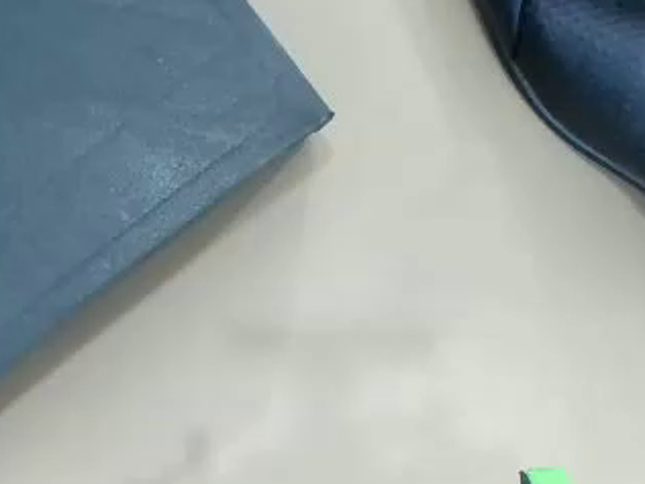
Tell me the distance from the viewpoint to the spot at pixel column 568, row 291. [inches]
It's 11.6 inches away.
Guess how far the spot at pixel column 245, row 305 is from the lens. [inches]
It's about 11.7 inches away.
Let me know the depth of the spot at pixel column 380, row 166. [inches]
Close to 12.1 inches.
What's the depth to the spot at pixel column 480, row 97? [inches]
Roughly 12.3 inches.
How far from the camera would you say the spot at pixel column 43, row 201 is? [inches]
It's about 9.3 inches away.
